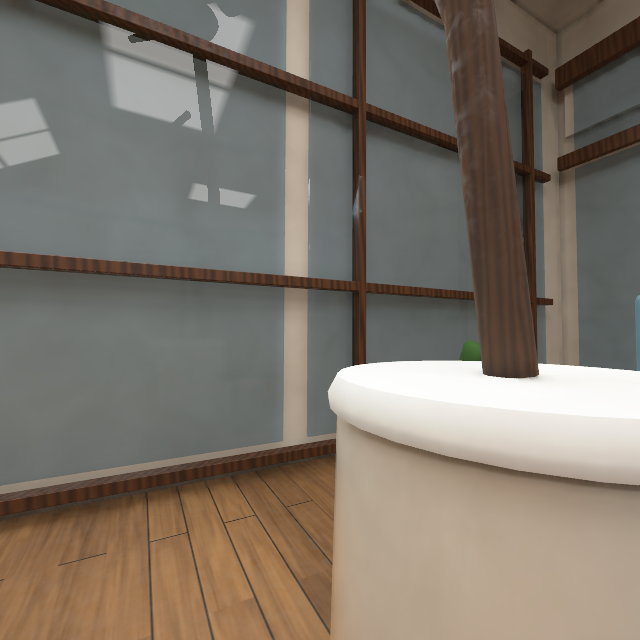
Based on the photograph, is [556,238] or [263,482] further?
[556,238]

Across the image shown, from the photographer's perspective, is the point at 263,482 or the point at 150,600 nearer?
the point at 150,600

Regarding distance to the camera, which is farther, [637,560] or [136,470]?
[136,470]

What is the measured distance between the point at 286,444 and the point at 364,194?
5.451 ft

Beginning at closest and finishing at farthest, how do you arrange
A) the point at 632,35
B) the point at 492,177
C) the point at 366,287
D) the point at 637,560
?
the point at 637,560, the point at 492,177, the point at 366,287, the point at 632,35

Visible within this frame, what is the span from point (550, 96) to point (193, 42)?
3.662 metres

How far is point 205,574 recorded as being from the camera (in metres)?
1.123

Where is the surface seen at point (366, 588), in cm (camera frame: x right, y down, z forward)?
(7.0, 40.3, 50.8)

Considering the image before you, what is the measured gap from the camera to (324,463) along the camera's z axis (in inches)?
81.66

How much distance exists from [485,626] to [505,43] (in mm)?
4074

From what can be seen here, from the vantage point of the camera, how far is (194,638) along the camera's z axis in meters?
0.889

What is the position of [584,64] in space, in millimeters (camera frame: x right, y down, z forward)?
(2478, -2394, 3170)

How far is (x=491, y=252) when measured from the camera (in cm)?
66.3

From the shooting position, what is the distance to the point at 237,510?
5.005 ft

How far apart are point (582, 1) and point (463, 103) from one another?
4294mm

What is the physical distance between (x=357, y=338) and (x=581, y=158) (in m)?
2.938

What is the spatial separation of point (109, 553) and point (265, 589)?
2.022 feet

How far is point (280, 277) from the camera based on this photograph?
6.316 ft

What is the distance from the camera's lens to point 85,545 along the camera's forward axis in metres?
1.272

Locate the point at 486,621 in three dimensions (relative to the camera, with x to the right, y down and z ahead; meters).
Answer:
(0.189, 0.342, 0.384)

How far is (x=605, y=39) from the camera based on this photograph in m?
3.028

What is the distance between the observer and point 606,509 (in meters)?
0.345

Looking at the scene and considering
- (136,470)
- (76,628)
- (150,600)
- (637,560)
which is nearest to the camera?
(637,560)
